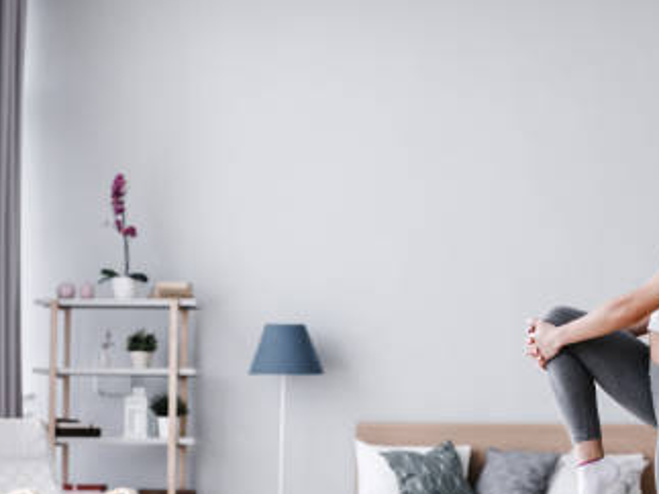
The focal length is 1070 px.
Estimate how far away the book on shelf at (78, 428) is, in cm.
554.7
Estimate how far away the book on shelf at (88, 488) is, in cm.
563.5
